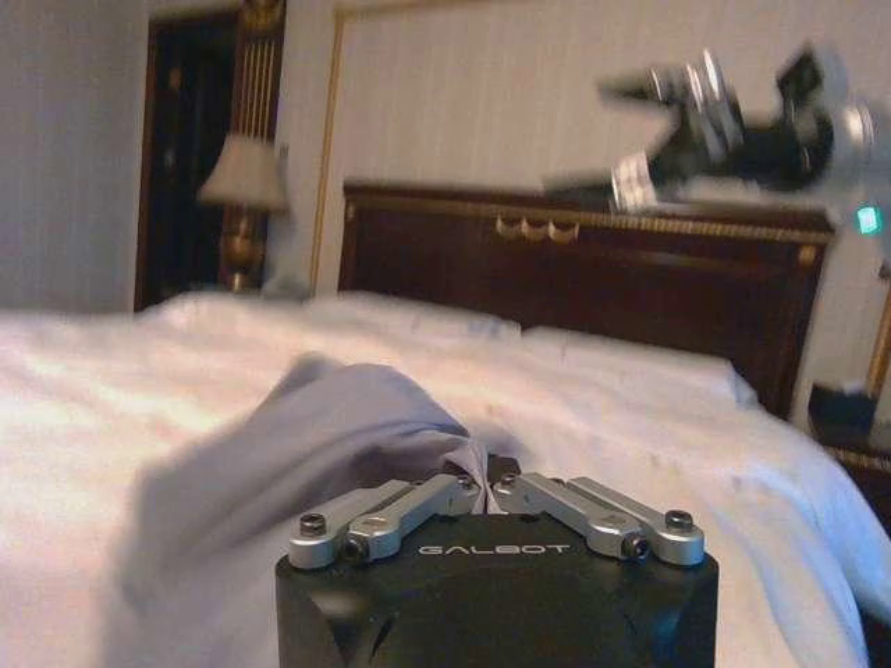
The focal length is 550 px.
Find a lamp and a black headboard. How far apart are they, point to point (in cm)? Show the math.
Lamp: at (245, 176), depth ≈ 254.9 cm
Black headboard: at (585, 279), depth ≈ 205.4 cm
Gap across the image ≈ 155.2 cm
Depth gap = 254.9 - 205.4 = 49.5 cm
Distance = √(gap across the image² + depth gap²) = √(155.2² + 49.5²) = 162.9 cm
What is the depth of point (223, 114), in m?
3.467
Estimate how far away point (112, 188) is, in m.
3.371
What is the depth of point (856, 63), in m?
1.673
